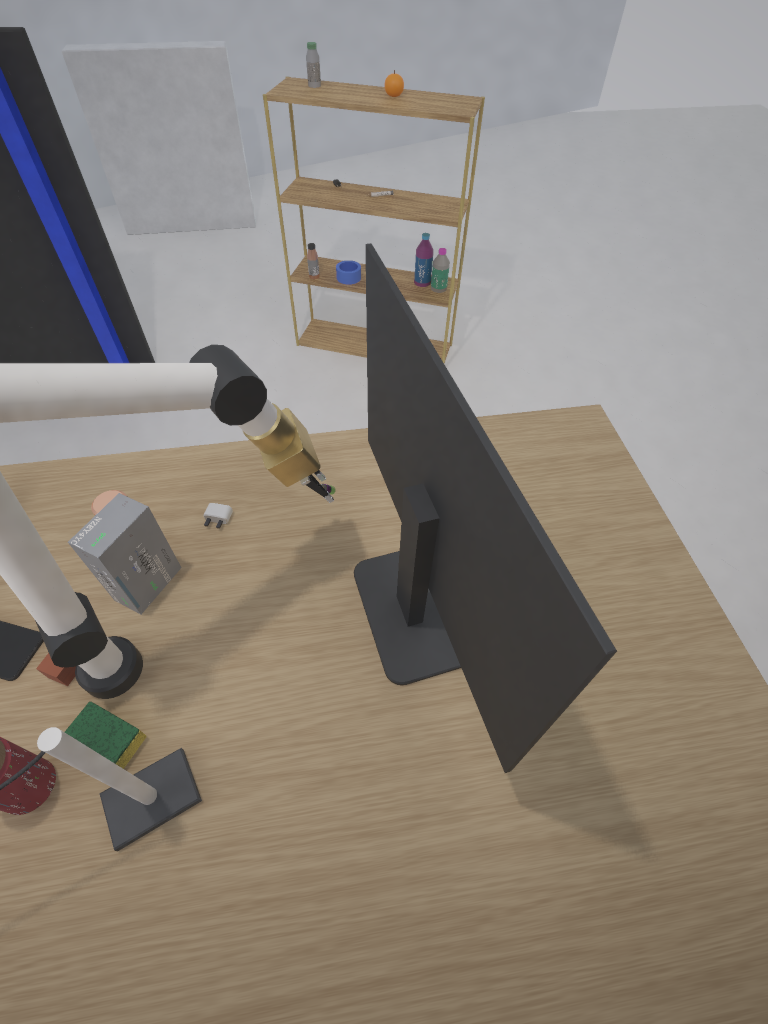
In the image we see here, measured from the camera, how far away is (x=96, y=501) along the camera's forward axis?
816mm

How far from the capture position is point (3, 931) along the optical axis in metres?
0.61

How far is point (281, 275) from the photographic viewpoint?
9.341 ft

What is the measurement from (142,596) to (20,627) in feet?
0.62

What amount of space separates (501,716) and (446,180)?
152.92 inches

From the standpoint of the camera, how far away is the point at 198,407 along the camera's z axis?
1.891 ft

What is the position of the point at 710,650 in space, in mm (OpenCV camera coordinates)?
(499, 212, 826)

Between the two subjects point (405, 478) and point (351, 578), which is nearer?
point (405, 478)

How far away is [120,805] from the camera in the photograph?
0.68 meters

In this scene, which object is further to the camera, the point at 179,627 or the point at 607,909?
the point at 179,627

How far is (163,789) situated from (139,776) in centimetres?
3.8

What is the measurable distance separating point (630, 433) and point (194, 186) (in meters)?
2.61

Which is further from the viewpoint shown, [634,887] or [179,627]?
[179,627]

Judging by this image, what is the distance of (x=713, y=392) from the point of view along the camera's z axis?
231.9cm

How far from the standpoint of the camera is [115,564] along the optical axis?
0.75m

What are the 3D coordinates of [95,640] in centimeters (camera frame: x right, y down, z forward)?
(-35.8, 15.9, 67.1)

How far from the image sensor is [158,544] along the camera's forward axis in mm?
823
